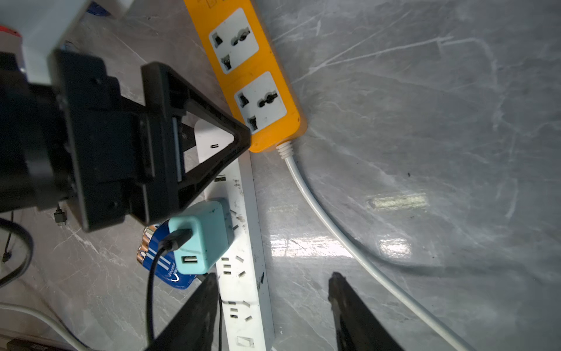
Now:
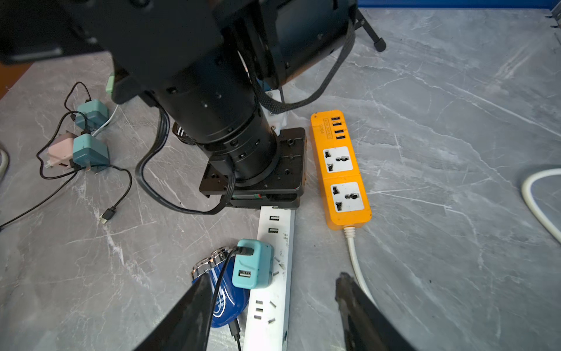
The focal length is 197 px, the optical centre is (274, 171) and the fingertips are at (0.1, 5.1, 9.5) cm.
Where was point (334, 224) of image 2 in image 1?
[255, 152]
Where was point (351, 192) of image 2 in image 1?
[265, 92]
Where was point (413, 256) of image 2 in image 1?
[382, 148]
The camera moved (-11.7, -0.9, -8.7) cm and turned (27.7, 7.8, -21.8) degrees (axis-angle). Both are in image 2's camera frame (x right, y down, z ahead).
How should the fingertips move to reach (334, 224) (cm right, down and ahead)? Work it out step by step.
Match in image 1: (255, 152)
Lens distortion: small
Without the rotation = (255, 152) rotated by (-27.7, -7.8, 21.8) degrees = (215, 238)
Shift in x = 215 - 334 = -119 px
Pixels from centre = 215 - 274 = -59 px
Depth = (focal length * move right - pixels from centre * move ahead) / shift = (197 * (-11.7) - (-59) * (-8.7)) / (-119) = (-2304.9 - 513.3) / (-119) = -2818.2 / (-119) = 23.7 cm
Right of the camera ≈ 7.2 cm
Down from the camera ≈ 6.0 cm
From the fingertips = (right, down, depth) - fingertips = (7.2, 6.0, 23.7) - (0.1, 5.1, 9.5) = (7.1, 0.9, 14.2) cm
Between the fingers? no
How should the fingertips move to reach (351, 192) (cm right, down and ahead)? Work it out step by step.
Match in image 1: (265, 92)
Lens distortion: small
Without the rotation = (265, 92) rotated by (-27.7, -7.8, 21.8) degrees = (250, 186)
Shift in x = 250 - 351 = -101 px
Pixels from centre = 250 - 274 = -24 px
Depth = (focal length * move right - pixels from centre * move ahead) / shift = (197 * (-11.7) - (-24) * (-8.7)) / (-101) = (-2304.9 - 208.8) / (-101) = -2513.7 / (-101) = 24.9 cm
Right of the camera ≈ 9.8 cm
Down from the camera ≈ 2.4 cm
From the fingertips = (right, down, depth) - fingertips = (9.8, 2.4, 24.9) - (0.1, 5.1, 9.5) = (9.7, -2.7, 15.4) cm
Between the fingers? no
